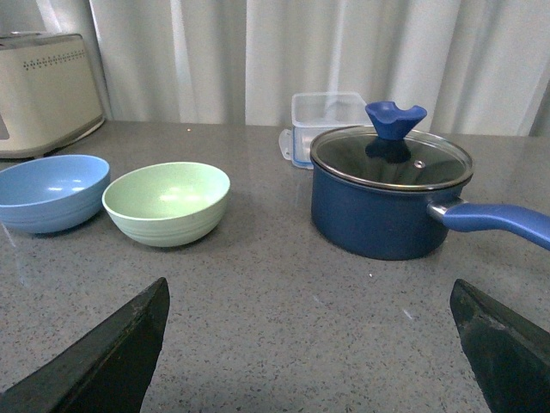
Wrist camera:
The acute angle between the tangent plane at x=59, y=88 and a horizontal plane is 89 deg.
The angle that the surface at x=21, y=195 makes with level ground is 56 deg.
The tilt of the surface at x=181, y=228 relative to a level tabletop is 75 deg.
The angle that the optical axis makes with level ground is 30 deg.
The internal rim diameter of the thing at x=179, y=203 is 12.5 cm.
